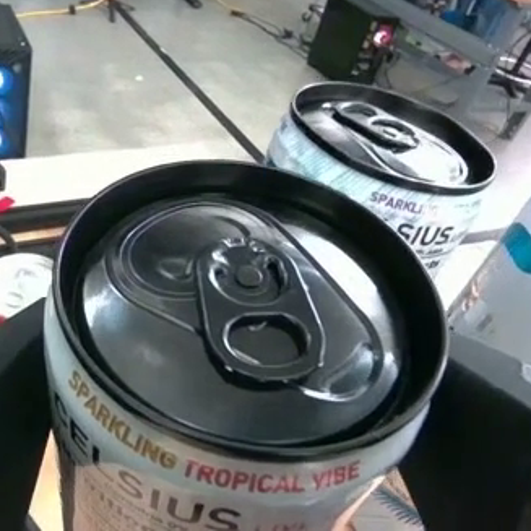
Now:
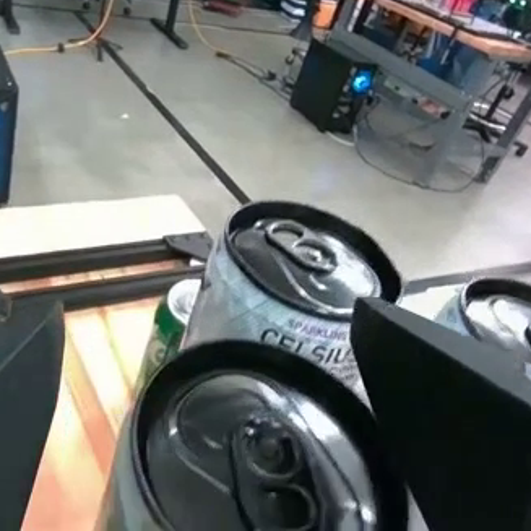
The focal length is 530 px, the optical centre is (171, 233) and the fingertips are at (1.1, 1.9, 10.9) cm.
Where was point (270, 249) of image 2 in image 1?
[342, 126]
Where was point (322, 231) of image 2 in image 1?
[397, 113]
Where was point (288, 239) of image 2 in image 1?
[361, 118]
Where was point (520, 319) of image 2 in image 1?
out of view
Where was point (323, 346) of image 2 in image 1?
[410, 224]
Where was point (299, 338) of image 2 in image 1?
[383, 214]
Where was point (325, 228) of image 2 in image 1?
[397, 111]
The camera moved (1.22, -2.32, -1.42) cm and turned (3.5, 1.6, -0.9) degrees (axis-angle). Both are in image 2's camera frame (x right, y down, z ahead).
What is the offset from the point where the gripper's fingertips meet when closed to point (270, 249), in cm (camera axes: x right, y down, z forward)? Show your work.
Same point in image 1: (342, 126)
Lens distortion: small
With the camera's turn undone = (342, 126) rotated by (-3.5, -1.6, 0.9) degrees = (326, 163)
Disparity in y = 163 - 249 = -86 px
Pixels from centre = 163 - 233 = -70 px
Depth = (focal length * move down - pixels from centre * move ahead) / disparity = (530 * (-2.32) - (-70) * (-1.42)) / (-86) = (-1229.6 - 99.4) / (-86) = -1329 / (-86) = 15.5 cm
Right of the camera = (x - centre x) * depth / focal length = (270 - 171) * 15.5 / 530 = 2.9 cm
Down from the camera = (y - centre y) * depth / focal length = (249 - 233) * 15.5 / 530 = 0.5 cm
From the fingertips = (right, down, depth) - fingertips = (2.9, 0.5, 15.5) - (1.1, 1.9, 10.9) = (1.8, -1.4, 4.6) cm
Between the fingers? no
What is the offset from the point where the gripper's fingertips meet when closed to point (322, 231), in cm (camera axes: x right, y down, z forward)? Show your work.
Same point in image 1: (397, 113)
Lens distortion: small
With the camera's turn undone = (397, 113) rotated by (-3.5, -1.6, 0.9) degrees = (379, 151)
Disparity in y = 151 - 231 = -80 px
Pixels from centre = 151 - 233 = -82 px
Depth = (focal length * move down - pixels from centre * move ahead) / disparity = (530 * (-2.32) - (-82) * (-1.42)) / (-80) = (-1229.6 - 116.44) / (-80) = -1346.04 / (-80) = 16.8 cm
Right of the camera = (x - centre x) * depth / focal length = (322 - 171) * 16.8 / 530 = 4.8 cm
Down from the camera = (y - centre y) * depth / focal length = (231 - 233) * 16.8 / 530 = -0.1 cm
From the fingertips = (right, down, depth) - fingertips = (4.8, -0.1, 16.8) - (1.1, 1.9, 10.9) = (3.7, -2.0, 5.9) cm
Between the fingers? no
